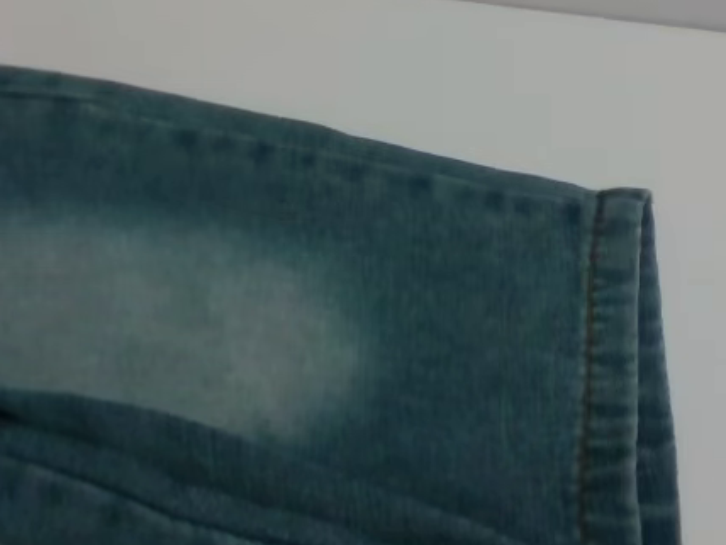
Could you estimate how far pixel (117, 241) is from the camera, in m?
0.350
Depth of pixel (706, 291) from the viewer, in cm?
34.4
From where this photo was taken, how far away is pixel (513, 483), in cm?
29.1
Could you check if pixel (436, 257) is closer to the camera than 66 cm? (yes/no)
yes
